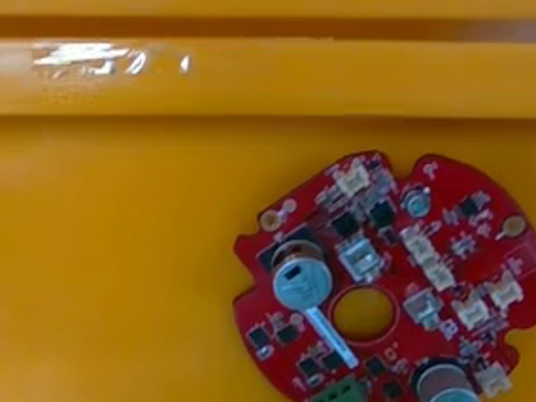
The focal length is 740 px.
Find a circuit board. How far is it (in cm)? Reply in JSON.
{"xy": [452, 261], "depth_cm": 21.5}
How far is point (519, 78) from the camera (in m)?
0.148
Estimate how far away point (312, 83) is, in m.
0.147
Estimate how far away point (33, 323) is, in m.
0.232
